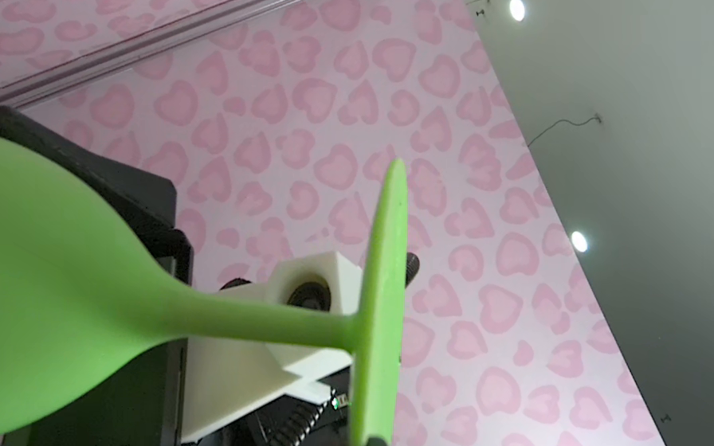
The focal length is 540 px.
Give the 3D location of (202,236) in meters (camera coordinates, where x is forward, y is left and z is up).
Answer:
(0.866, 0.250, -0.016)

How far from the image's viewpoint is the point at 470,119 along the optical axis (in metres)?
0.902

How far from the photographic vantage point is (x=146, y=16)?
31.77 inches

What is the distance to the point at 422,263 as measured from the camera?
0.885m

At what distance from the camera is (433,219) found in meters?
0.890

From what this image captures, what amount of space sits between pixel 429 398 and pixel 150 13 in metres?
0.712

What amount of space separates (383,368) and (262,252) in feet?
2.501

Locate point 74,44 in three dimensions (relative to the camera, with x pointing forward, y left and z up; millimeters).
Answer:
(795, 436, 260)

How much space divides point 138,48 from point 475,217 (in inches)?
24.09

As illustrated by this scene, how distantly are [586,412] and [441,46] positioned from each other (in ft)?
1.964

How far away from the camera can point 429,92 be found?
900mm

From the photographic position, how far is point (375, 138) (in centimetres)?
89.1

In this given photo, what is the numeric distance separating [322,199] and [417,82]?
248 millimetres

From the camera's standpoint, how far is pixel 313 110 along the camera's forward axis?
2.911ft

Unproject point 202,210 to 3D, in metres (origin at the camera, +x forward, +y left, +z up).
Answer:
(0.869, 0.252, 0.023)

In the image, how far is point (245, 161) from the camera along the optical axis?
87.7cm

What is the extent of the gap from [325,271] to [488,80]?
2.595ft

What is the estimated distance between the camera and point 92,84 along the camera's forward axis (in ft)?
2.844
